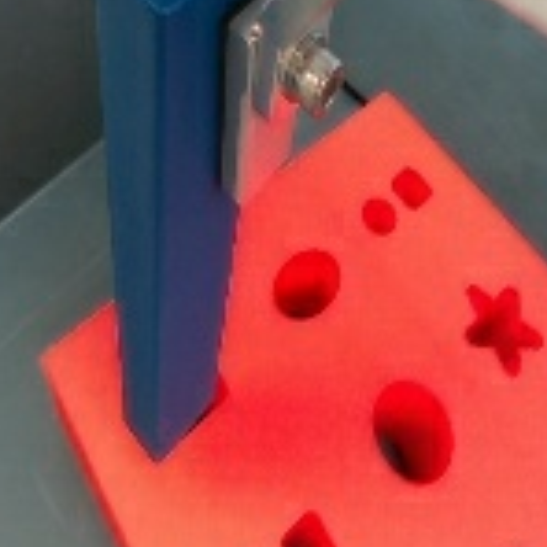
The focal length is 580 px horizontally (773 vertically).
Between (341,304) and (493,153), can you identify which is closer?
(341,304)

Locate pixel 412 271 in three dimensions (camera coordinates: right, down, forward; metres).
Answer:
(0.068, -0.001, 0.303)

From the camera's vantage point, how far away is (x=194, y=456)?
24.6 cm

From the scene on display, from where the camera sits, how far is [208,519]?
237 mm

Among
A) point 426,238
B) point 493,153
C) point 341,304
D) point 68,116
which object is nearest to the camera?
point 341,304

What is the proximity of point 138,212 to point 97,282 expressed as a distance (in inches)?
7.82

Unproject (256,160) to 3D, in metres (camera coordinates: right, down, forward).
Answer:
(-0.004, -0.020, 0.138)

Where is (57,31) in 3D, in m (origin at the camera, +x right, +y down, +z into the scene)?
(-0.124, -0.105, 0.314)

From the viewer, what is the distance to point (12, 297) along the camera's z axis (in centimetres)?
31.3

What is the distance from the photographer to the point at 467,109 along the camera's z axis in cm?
38.6

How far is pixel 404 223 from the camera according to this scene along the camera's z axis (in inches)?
12.40

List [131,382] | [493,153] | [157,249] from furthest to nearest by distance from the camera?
[493,153]
[131,382]
[157,249]

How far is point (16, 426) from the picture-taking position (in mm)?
285

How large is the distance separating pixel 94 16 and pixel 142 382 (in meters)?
0.207

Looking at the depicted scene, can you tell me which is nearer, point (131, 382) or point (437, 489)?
point (131, 382)

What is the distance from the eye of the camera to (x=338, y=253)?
30.0 centimetres

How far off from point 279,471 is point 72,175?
0.650 ft

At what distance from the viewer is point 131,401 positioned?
0.215 metres

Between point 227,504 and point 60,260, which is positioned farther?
point 60,260

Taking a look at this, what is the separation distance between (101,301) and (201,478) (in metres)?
0.116

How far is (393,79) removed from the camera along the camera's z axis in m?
0.405

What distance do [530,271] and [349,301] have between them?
0.097 meters

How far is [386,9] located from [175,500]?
11.38 inches
